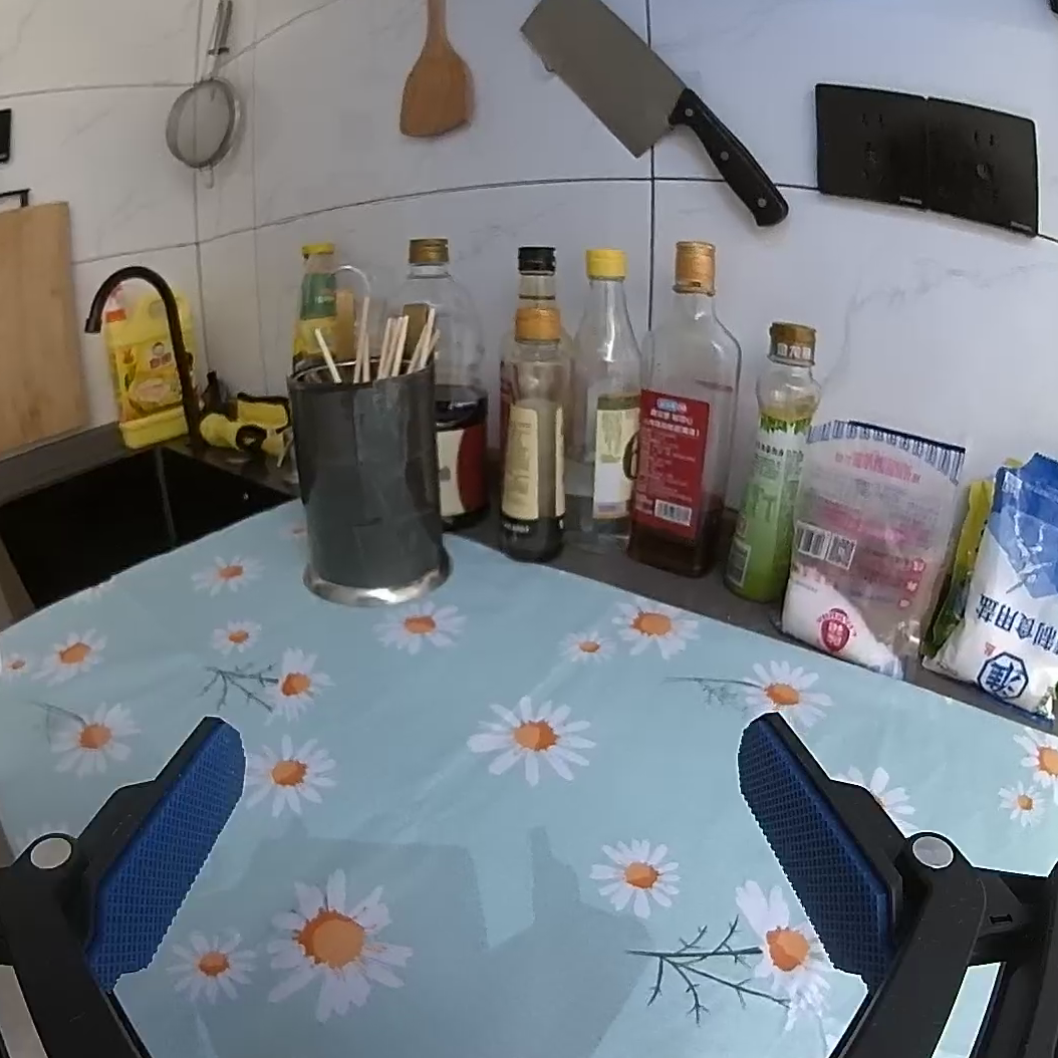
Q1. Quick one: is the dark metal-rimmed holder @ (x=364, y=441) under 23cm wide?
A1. Yes.

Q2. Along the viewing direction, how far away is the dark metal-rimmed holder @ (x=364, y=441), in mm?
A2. 397mm.

